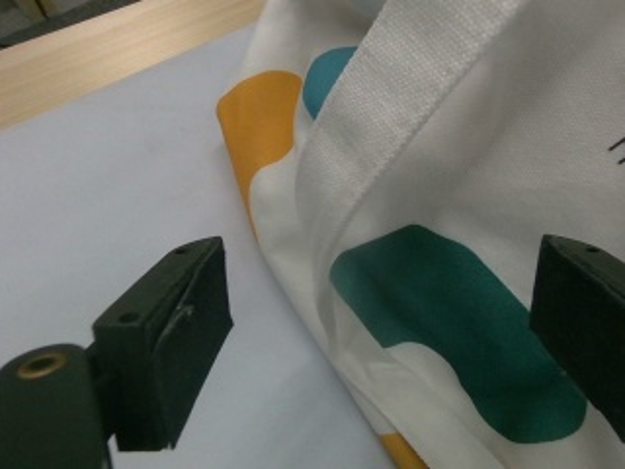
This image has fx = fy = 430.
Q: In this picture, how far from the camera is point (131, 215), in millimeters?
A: 254 mm
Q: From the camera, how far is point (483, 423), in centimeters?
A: 18.0 cm
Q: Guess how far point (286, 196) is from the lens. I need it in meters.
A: 0.210 m
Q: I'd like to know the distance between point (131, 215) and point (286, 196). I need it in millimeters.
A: 103 mm
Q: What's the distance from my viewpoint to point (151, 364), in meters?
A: 0.068 m
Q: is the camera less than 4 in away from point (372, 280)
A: nope
